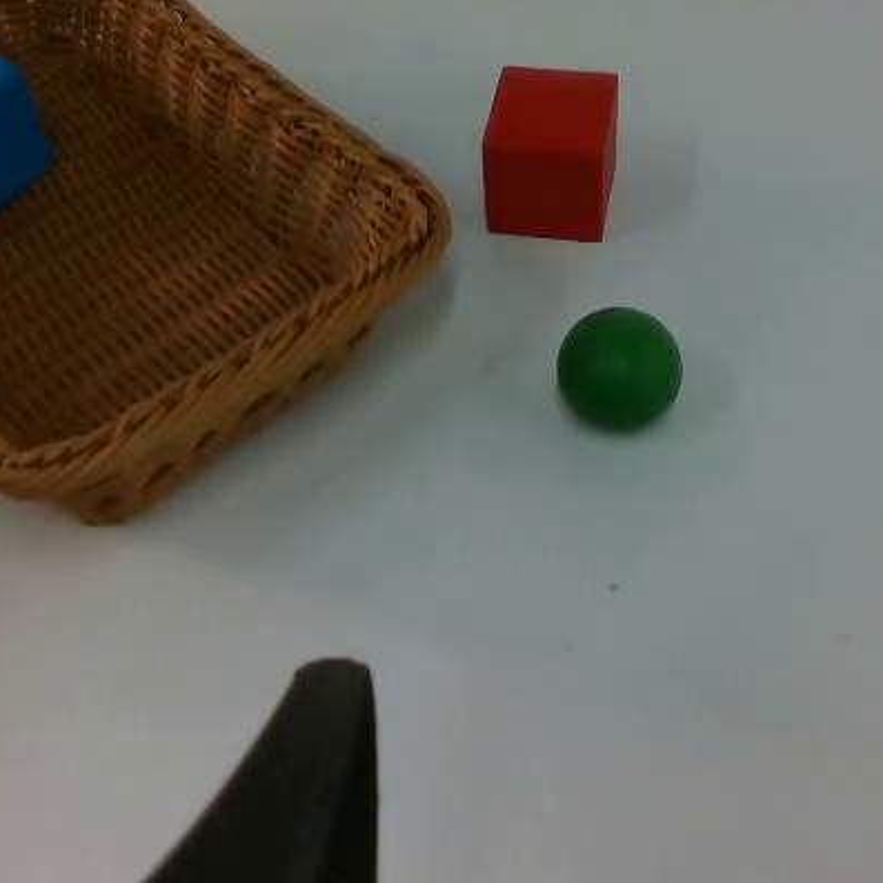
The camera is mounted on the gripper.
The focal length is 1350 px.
Question: If the photo were a map with north at the top, would the red cube located at (x=548, y=150) be north of the green ball?
Answer: Yes

Question: If this photo were flipped upside down, would the red cube located at (x=548, y=150) appear above the green ball?
Answer: No

